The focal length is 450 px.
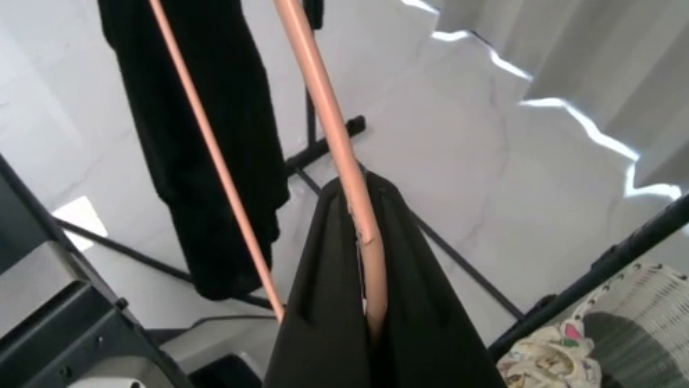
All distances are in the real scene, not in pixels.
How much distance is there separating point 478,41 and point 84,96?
1365 millimetres

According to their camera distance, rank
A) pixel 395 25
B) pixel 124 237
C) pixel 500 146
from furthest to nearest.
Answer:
pixel 395 25
pixel 500 146
pixel 124 237

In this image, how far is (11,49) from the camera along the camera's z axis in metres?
1.48

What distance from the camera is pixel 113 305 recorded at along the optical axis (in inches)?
14.77

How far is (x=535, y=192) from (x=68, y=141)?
140.5cm

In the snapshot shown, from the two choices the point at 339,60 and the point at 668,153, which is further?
the point at 339,60

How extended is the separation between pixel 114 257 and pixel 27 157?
1.516ft

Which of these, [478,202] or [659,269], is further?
[478,202]

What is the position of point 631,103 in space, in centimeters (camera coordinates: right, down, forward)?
(80.5, -25.5, 130.8)

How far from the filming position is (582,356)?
56.9 cm

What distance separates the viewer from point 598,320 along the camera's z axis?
84.3 centimetres

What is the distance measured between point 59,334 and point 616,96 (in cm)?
147.3

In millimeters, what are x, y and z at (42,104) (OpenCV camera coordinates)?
(-973, -287, 1374)

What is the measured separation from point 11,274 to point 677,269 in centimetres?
145.6

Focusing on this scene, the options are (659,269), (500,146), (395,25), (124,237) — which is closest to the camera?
(659,269)

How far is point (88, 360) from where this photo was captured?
0.36 meters

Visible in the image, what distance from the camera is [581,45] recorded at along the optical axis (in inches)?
52.13

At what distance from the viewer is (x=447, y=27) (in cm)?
163.9

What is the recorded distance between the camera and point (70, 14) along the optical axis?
1.58m

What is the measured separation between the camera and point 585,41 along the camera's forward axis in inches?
51.53

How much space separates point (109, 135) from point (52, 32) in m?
0.54

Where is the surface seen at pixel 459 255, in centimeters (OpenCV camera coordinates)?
(29.9, 16.1, 121.0)
